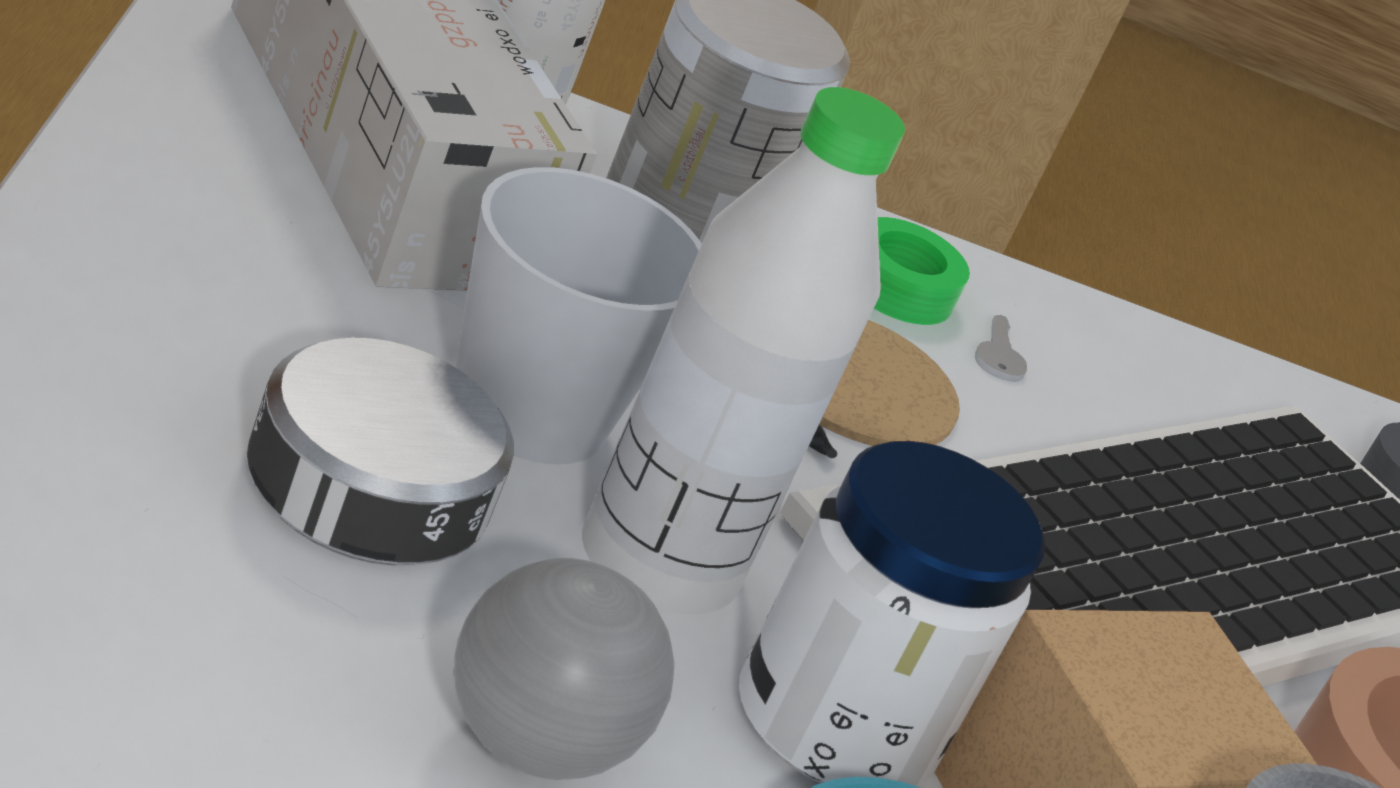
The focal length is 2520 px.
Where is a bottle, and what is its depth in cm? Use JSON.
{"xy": [748, 364], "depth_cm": 80.3}
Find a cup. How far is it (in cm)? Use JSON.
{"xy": [556, 331], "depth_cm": 85.9}
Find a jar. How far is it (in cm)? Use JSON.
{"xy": [892, 615], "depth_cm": 77.0}
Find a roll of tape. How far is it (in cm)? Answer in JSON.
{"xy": [918, 273], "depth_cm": 107.3}
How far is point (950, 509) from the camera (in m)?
0.79
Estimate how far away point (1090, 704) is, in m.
0.77
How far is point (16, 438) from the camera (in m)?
0.81
